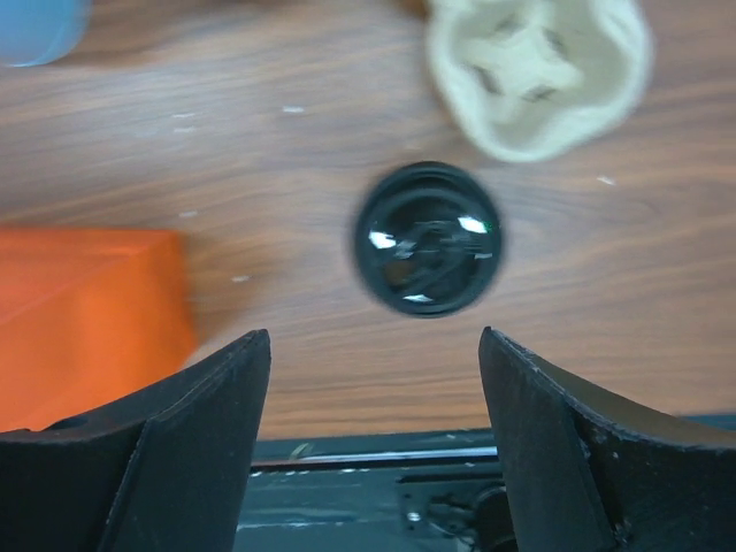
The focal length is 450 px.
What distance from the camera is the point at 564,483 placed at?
0.08m

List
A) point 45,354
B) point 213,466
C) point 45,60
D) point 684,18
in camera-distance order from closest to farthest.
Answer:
1. point 213,466
2. point 45,354
3. point 684,18
4. point 45,60

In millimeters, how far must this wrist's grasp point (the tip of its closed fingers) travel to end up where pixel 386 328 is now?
232

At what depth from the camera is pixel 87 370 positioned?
0.27m

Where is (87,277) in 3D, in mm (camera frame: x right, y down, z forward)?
(-172, -3, 267)

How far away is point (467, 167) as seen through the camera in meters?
0.33

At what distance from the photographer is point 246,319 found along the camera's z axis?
1.266 feet

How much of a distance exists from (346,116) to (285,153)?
53mm

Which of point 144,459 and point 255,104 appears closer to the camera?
point 144,459

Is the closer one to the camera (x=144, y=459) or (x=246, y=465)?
(x=144, y=459)

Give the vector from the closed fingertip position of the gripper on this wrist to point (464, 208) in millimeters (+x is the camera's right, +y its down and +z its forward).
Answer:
(47, -57, 87)

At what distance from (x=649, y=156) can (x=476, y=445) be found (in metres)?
0.28

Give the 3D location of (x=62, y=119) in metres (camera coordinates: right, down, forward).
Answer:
(-0.238, -0.124, 0.338)

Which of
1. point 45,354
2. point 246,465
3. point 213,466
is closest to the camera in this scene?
point 213,466

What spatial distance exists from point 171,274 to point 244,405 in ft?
0.88

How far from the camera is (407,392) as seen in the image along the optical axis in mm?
400

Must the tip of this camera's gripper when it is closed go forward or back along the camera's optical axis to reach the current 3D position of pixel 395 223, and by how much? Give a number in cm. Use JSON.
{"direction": "forward", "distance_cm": 9.2}

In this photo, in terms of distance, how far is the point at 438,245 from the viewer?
244 millimetres

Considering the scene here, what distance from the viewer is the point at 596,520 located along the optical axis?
0.07 m

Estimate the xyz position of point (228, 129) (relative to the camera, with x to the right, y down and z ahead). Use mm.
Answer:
(-110, -114, 333)

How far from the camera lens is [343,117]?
32.5 cm

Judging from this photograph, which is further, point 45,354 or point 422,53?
point 422,53

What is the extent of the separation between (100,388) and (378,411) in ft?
0.73

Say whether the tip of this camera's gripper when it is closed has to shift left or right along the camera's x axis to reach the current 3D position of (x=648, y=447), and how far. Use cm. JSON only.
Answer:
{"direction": "right", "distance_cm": 3.6}

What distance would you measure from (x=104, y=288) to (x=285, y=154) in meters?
0.15

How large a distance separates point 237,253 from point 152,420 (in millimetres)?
304

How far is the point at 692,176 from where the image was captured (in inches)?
12.72
